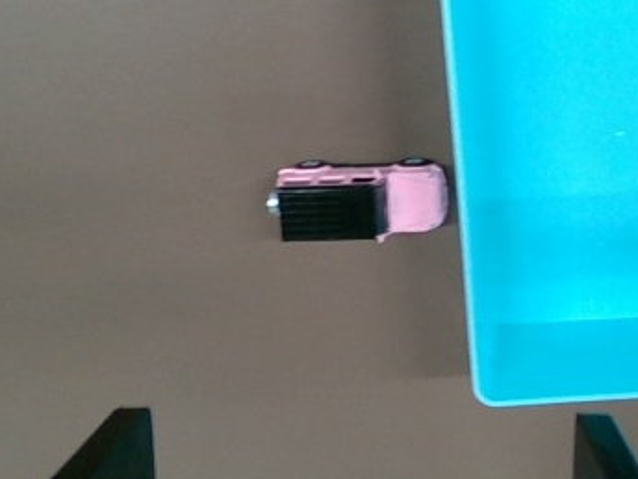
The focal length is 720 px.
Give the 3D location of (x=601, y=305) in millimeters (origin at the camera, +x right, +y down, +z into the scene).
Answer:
(210, 50, 517)

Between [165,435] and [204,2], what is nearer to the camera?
[204,2]

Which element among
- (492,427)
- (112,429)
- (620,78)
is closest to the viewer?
(112,429)

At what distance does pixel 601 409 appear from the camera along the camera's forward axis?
0.549m

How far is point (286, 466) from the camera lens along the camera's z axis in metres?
0.617

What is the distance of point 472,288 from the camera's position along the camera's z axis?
0.448 m

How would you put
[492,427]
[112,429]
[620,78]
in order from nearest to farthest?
[112,429], [620,78], [492,427]

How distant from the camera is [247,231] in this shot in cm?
54.9

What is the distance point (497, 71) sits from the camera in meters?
0.470

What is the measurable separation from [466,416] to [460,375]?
0.118 feet

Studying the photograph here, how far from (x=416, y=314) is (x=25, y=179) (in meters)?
0.311

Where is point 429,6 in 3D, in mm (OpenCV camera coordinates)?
(74, -157, 466)

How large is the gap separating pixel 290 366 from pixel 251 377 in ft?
0.110

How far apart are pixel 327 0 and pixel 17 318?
1.164ft

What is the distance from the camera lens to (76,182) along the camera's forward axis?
22.10 inches

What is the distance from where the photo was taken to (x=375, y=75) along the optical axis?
489 millimetres

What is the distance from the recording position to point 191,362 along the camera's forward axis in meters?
0.598

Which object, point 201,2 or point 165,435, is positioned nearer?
point 201,2

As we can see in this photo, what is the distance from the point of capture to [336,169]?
1.684ft

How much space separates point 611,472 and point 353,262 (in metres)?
0.421

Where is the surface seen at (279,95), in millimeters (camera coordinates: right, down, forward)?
(-27, -102, 507)

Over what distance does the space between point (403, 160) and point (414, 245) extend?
65mm
